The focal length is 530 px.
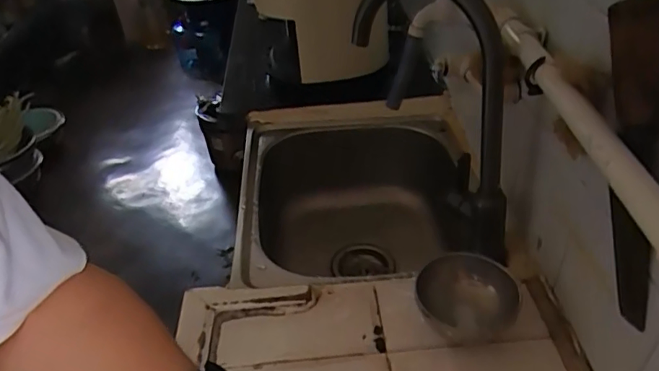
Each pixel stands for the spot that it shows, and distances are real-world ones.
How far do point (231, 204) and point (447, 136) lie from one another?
1265mm

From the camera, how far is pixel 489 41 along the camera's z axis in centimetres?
60.3

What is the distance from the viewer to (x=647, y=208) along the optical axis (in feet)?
1.122

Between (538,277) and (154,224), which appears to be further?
(154,224)

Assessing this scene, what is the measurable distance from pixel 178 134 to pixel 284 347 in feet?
6.179

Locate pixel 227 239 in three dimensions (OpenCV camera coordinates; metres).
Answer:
(-0.353, 0.186, 1.829)

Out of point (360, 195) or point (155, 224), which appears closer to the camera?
point (360, 195)

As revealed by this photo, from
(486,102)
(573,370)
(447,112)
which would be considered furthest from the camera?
(447,112)

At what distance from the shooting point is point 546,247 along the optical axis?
2.027 feet

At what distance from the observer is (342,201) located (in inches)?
39.25

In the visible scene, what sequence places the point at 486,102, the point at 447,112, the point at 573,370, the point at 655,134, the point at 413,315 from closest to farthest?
the point at 655,134, the point at 573,370, the point at 413,315, the point at 486,102, the point at 447,112

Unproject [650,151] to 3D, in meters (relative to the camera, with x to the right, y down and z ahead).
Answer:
(0.243, -0.026, 0.392)

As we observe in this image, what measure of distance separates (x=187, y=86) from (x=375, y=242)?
1948 millimetres

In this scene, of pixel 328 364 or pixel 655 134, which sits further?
pixel 328 364

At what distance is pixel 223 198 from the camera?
6.708 feet

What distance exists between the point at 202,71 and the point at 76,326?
2.675 m

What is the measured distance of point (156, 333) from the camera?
29.1cm

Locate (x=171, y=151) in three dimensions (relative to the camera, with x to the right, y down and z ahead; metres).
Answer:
(-0.664, -0.140, 2.248)

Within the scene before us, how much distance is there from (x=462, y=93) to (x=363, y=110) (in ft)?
0.609

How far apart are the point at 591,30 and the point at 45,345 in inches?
24.20

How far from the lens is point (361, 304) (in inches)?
24.14

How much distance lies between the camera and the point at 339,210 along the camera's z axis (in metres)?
0.989

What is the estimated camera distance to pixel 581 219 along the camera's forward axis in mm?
544
